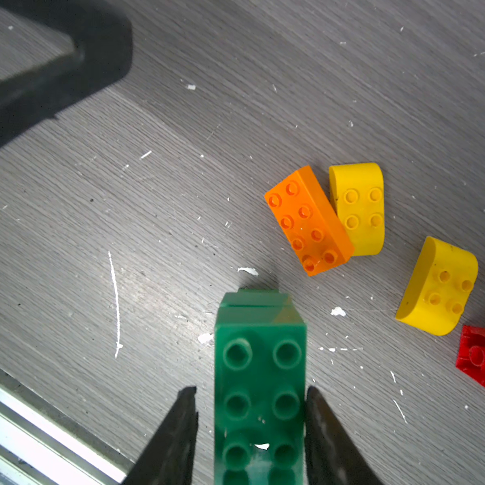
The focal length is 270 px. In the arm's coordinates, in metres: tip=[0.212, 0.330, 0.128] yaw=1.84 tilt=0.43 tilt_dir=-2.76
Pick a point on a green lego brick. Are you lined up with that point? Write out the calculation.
Green lego brick: at (259, 334)
Going straight down, the gripper lands at: (256, 399)
Gap right in the picture ≈ 0.001 m
Gap up in the picture ≈ 0.024 m
Picture right, in the arm's axes = (cos(yaw), sin(yaw)) = (cos(1.84), sin(1.84)) = (-0.266, 0.964)
Picture up, in the arm's axes = (-sin(yaw), cos(yaw)) = (-0.964, -0.266)
Move = gap right × picture right + gap up × picture up = 0.001 × (-0.266, 0.964) + 0.024 × (-0.964, -0.266) = (-0.023, -0.005) m
Target = tip + move = (0.212, 0.330) + (-0.023, -0.005) = (0.189, 0.325) m
Distance to move = √((-0.023)² + (-0.005)²) = 0.024 m
Lined up (within 0.02 m)? 0.024 ≥ 0.02, so no
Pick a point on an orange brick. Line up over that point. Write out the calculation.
Orange brick: at (297, 201)
Going straight down, the gripper lands at: (256, 399)
Gap right in the picture ≈ 0.022 m
Gap up in the picture ≈ 0.075 m
Picture right, in the arm's axes = (cos(yaw), sin(yaw)) = (cos(1.84), sin(1.84)) = (-0.266, 0.964)
Picture up, in the arm's axes = (-sin(yaw), cos(yaw)) = (-0.964, -0.266)
Move = gap right × picture right + gap up × picture up = 0.022 × (-0.266, 0.964) + 0.075 × (-0.964, -0.266) = (-0.078, 0.001) m
Target = tip + move = (0.212, 0.330) + (-0.078, 0.001) = (0.134, 0.331) m
Distance to move = √((-0.078)² + 0.001²) = 0.078 m
Lined up already (within 0.02 m)? 0.078 ≥ 0.02, so no
